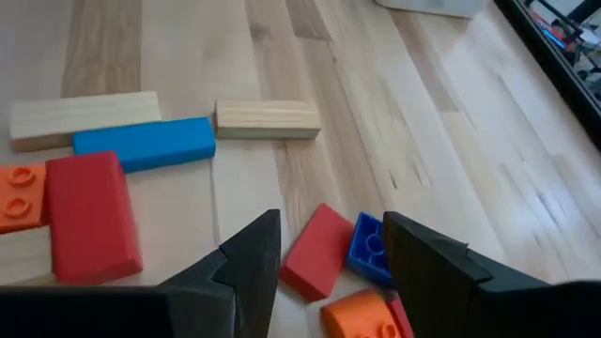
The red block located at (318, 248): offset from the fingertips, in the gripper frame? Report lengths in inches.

left by 0.1 in, down by 2.0 in, forward by 2.2 in

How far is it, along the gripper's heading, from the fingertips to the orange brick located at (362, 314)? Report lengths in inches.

1.3 in

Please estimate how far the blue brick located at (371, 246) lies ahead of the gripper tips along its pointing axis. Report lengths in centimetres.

6.5 cm

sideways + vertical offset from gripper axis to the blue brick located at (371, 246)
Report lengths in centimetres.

right by 3.1 cm, down by 5.5 cm

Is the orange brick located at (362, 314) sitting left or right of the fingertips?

right

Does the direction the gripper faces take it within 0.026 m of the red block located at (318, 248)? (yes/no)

no

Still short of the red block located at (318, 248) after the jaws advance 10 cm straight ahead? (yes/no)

no

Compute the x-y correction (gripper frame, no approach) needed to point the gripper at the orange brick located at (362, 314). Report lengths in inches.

right by 0.8 in, down by 3.0 in

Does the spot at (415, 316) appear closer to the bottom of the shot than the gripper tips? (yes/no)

yes

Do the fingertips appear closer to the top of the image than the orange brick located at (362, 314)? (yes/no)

yes

